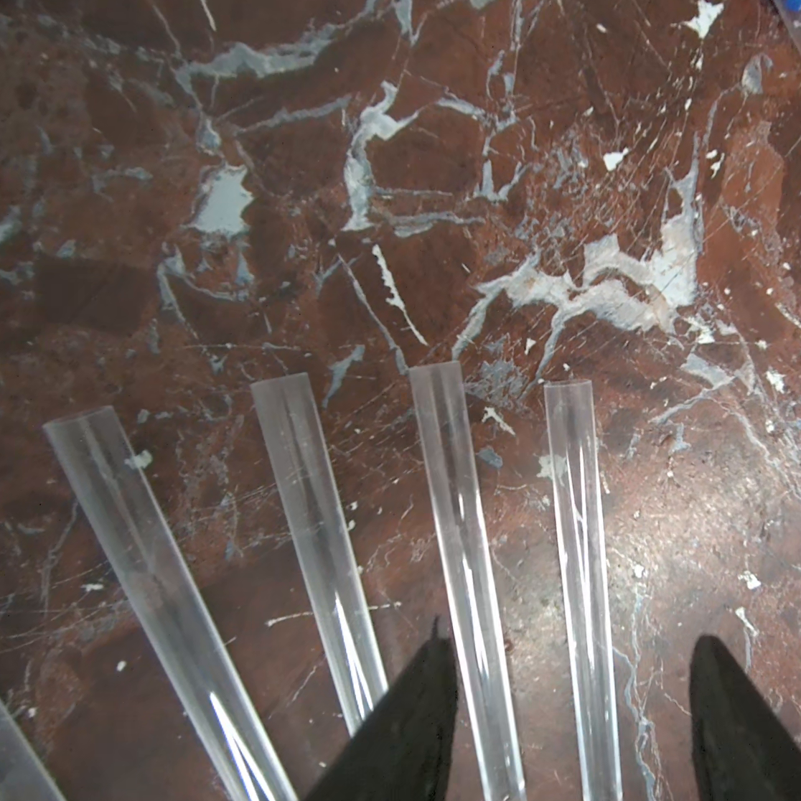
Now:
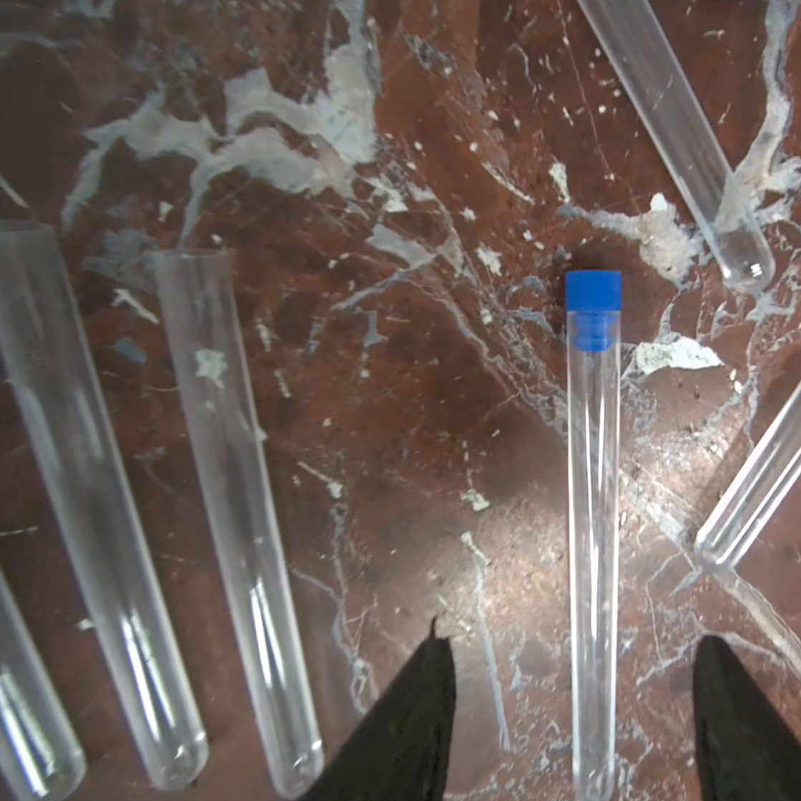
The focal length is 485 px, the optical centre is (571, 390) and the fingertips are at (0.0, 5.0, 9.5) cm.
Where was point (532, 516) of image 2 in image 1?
[795, 594]
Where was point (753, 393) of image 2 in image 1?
out of view
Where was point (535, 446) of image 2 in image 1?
out of view
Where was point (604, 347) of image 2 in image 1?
out of view
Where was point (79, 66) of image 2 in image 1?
[478, 236]
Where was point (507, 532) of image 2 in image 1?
[774, 607]
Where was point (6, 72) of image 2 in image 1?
[425, 242]
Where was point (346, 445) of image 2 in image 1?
[650, 533]
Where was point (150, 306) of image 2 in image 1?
[509, 421]
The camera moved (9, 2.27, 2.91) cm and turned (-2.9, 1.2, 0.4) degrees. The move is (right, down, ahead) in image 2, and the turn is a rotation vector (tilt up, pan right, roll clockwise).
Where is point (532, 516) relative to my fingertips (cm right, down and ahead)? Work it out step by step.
In image 1: (795, 594)
Lens distortion: small
Corrected for the turn = (795, 594) rotated by (2.9, -1.2, -0.4) degrees = (780, 562)
Parallax in x = 780 − 532 = 248 px
Pixels from centre = 780 − 571 = 209 px
Depth = (focal length × move right − pixels from centre × move ahead) / parallax = (485 × 9 − 209 × 2.91) / 248 = (4365 − 608.19) / 248 = 3756.81 / 248 = 15.1 cm
Right of the camera ≈ -1.2 cm
Down from the camera ≈ 3.7 cm
Offset = (right, down, depth) − fingertips = (-1.2, 3.7, 15.1) − (0.0, 5.0, 9.5) = (-1.2, -1.3, 5.6) cm
Between the fingers? no
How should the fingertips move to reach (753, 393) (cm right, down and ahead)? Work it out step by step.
In image 1: out of view, so can't triangulate
Depth by eye ≈ 15.4 cm
Right of the camera = (x − centre x) × depth / focal length = (753 − 571) × 15.4 / 485 = 5.8 cm
Down from the camera = (y − centre y) × depth / focal length = (393 − 390) × 15.4 / 485 = 0.1 cm
Offset = (right, down, depth) − fingertips = (5.8, 0.1, 15.4) − (0.0, 5.0, 9.5) = (5.8, -4.9, 5.9) cm
Between the fingers? no
